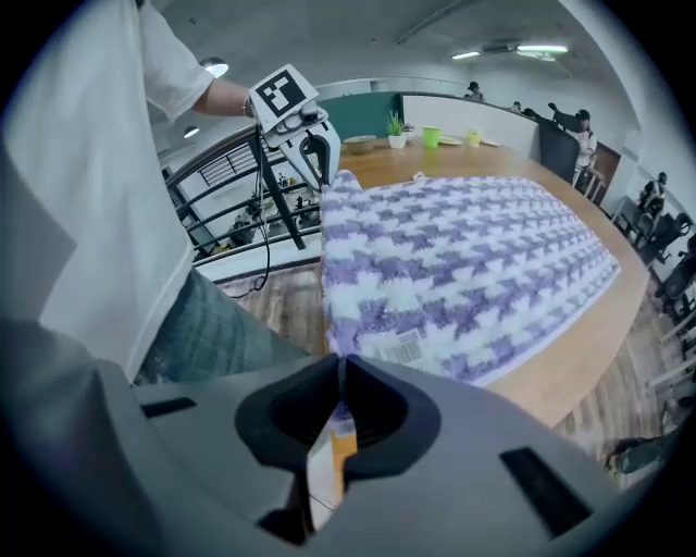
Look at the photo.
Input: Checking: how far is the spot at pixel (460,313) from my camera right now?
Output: 14.8 centimetres, roughly.
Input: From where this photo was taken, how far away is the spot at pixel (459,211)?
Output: About 24.1 centimetres from the camera.
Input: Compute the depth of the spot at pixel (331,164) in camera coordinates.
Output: Around 23.5 centimetres.
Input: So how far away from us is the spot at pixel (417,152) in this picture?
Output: That's 45.7 centimetres.
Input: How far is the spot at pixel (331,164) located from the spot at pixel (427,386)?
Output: The distance is about 29.2 centimetres.
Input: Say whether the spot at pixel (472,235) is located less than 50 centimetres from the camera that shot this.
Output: Yes
